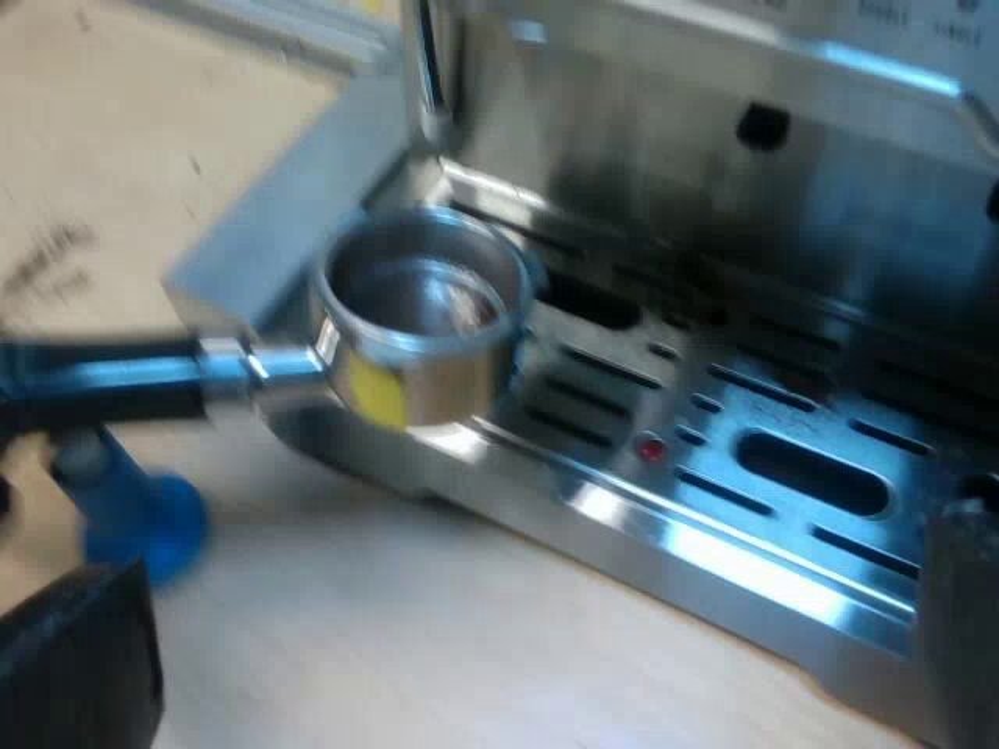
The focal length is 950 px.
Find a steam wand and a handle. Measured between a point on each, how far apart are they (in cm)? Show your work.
Steam wand: at (423, 70), depth ≈ 38.5 cm
Handle: at (117, 381), depth ≈ 25.1 cm
Difference in the image plane ≈ 14.3 cm
Depth difference = 38.5 - 25.1 = 13.4 cm
Distance = √(difference in the image plane² + depth difference²) = √(14.3² + 13.4²) = 19.6 cm
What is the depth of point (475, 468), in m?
0.357
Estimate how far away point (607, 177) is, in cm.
39.5
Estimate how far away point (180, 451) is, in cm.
42.3
